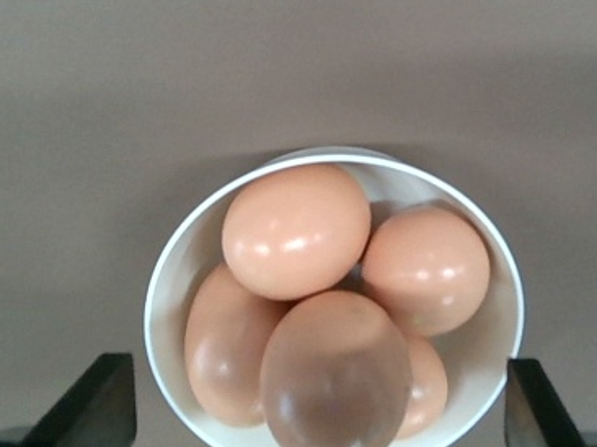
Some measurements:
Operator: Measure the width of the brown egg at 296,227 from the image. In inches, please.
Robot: The estimated width of the brown egg at 296,227 is 1.8 in.
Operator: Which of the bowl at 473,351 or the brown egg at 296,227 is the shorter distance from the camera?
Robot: Of the bowl at 473,351 and the brown egg at 296,227, the shallower in depth is the brown egg.
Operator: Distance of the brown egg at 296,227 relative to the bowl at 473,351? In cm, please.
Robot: Measured in 3D, the distance from the bowl at 473,351 to the brown egg at 296,227 is 7.8 cm.
